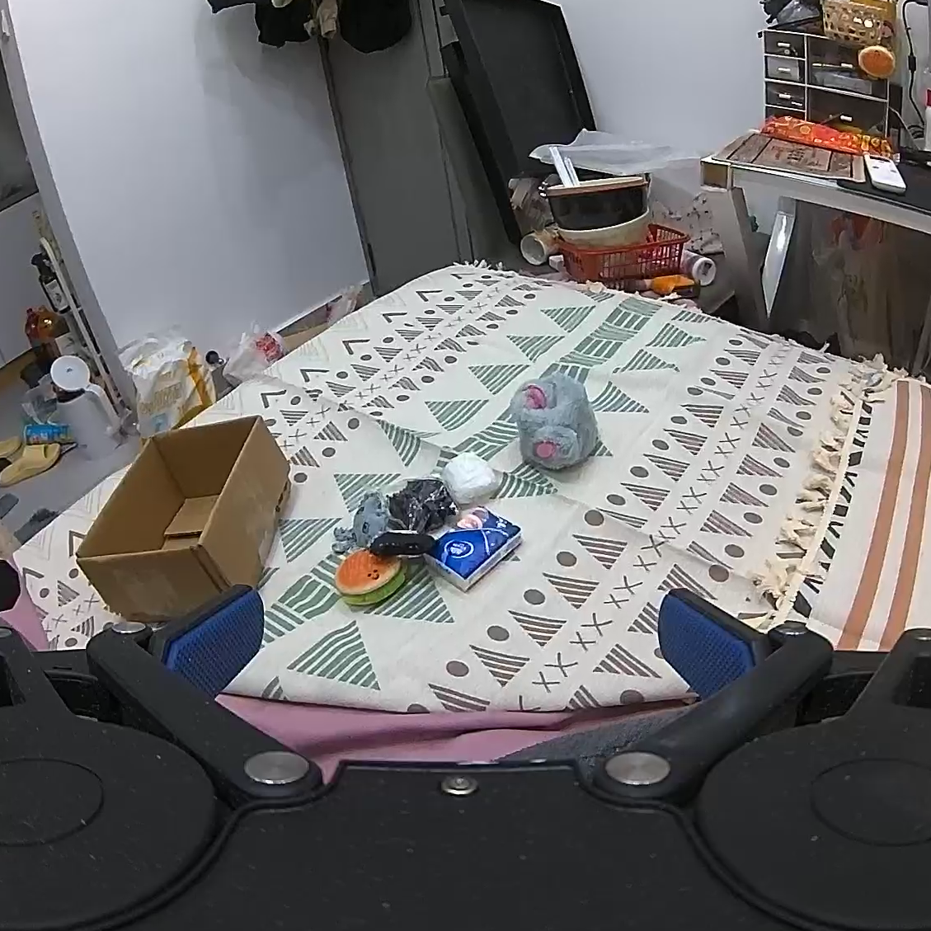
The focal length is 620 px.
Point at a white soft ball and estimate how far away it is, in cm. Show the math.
Location: (468, 477)
Endpoints: (458, 454), (487, 502)
Apparent size = √((487 − 458)² + (502 − 454)²) = 56 px
Physical size ≈ 5.3 cm
Depth = focal length × physical size ÷ apparent size = 620 × 5.3 ÷ 56 = 58.7 cm
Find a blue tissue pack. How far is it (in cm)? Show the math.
Location: (472, 548)
Endpoints: (441, 574), (503, 517)
Apparent size = √((503 − 441)² + (574 − 517)²) = 84 px
Physical size ≈ 7.3 cm
Depth = focal length × physical size ÷ apparent size = 620 × 7.3 ÷ 84 = 53.9 cm
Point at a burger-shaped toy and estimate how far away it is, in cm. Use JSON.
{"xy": [369, 577], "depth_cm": 49.4}
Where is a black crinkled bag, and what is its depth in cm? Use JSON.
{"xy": [423, 501], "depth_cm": 56.1}
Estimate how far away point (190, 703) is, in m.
0.066
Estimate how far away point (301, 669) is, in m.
0.448
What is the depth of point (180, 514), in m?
0.656
